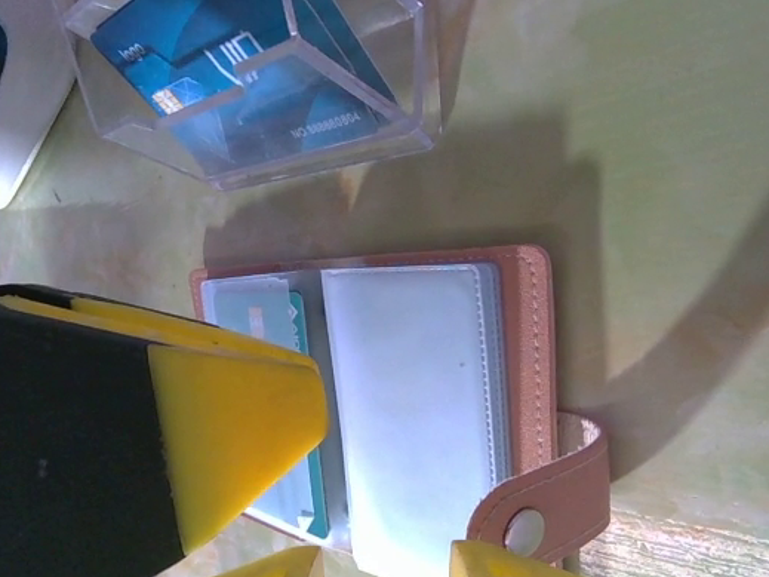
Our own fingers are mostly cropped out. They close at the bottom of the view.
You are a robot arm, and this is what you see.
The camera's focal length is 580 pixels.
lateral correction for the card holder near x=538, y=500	right
